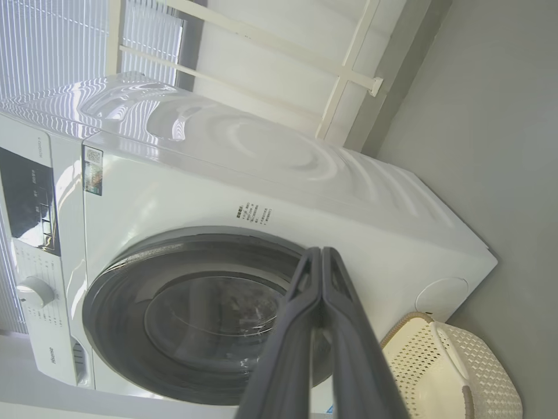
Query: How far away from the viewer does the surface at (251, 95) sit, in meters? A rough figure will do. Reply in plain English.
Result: Relative to the camera, the surface at (251, 95) sits at a depth of 1.31 meters.
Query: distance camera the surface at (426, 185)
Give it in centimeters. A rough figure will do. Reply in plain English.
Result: The distance from the camera to the surface at (426, 185) is 82 centimeters.
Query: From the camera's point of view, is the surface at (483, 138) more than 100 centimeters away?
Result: no
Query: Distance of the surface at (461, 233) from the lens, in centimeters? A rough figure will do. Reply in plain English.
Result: The range from the camera to the surface at (461, 233) is 56 centimeters.
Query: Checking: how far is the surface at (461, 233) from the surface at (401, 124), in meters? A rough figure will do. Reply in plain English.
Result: The 3D distance between the surface at (461, 233) and the surface at (401, 124) comes to 0.65 meters.
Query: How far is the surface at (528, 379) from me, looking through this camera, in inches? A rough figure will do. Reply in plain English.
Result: Looking through the camera, the surface at (528, 379) is about 15 inches away.
